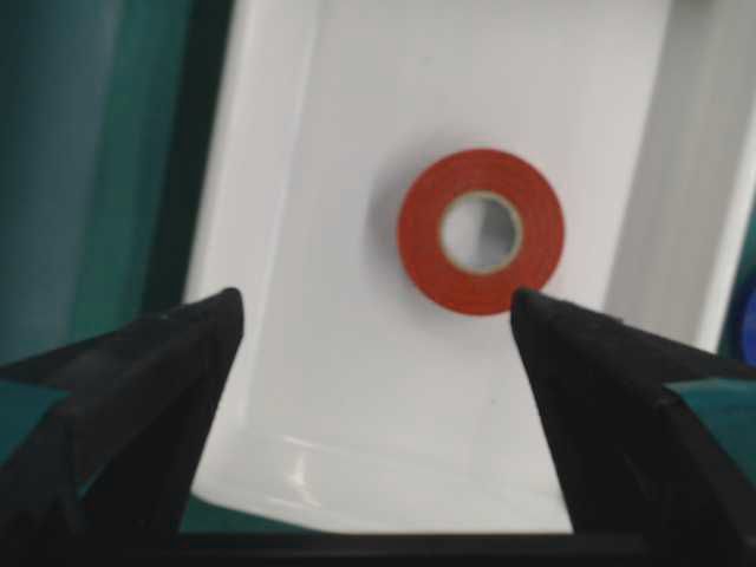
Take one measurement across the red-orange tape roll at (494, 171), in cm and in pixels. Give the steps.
True size ≈ 7.3 cm
Opposite edges: (410, 277), (548, 183)
Apparent size = √((548 − 410)² + (277 − 183)²) = 167 px
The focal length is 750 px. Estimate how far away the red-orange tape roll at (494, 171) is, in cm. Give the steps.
Distance = focal length × true size / apparent size = 750 × 7.3 / 167 = 32.8 cm
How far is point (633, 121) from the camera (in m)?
0.344
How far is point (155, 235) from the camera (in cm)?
37.0
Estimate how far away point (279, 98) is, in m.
0.348
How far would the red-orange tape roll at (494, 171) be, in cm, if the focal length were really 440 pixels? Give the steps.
Distance = focal length × true size / apparent size = 440 × 7.3 / 167 = 19.2 cm
